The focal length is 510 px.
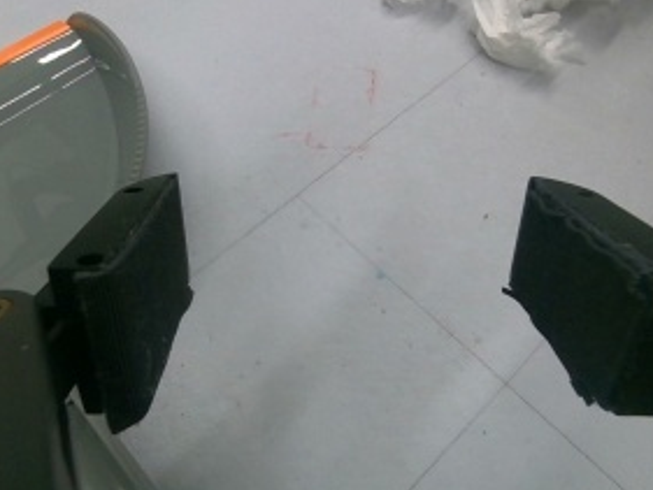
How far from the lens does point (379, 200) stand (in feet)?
0.59

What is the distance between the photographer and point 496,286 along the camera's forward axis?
0.16 m

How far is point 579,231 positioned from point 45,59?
0.22 meters

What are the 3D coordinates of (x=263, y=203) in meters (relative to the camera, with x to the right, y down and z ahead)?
(-0.022, -0.015, 0.181)

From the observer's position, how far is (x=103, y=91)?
0.672 ft

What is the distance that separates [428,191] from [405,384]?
70mm

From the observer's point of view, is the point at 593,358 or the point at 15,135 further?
the point at 15,135

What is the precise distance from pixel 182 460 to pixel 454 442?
77 millimetres

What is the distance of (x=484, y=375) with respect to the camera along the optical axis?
14.9 centimetres

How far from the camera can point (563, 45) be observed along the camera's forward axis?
0.21 m

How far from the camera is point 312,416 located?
0.475ft

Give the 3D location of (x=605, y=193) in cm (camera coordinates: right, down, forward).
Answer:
(9.8, -1.8, 17.8)

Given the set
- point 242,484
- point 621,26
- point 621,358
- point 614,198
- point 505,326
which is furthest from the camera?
point 621,26

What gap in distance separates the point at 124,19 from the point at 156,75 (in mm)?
42

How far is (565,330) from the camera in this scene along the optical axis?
0.09m

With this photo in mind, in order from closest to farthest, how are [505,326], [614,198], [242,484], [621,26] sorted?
[242,484]
[505,326]
[614,198]
[621,26]

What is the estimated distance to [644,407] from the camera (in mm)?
80

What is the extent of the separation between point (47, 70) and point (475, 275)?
0.19m

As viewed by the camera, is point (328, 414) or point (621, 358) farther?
point (328, 414)

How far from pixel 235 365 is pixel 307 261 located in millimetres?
41

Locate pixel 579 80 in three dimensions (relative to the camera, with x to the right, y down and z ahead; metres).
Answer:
(0.102, -0.066, 0.204)

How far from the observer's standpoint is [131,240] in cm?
8.2
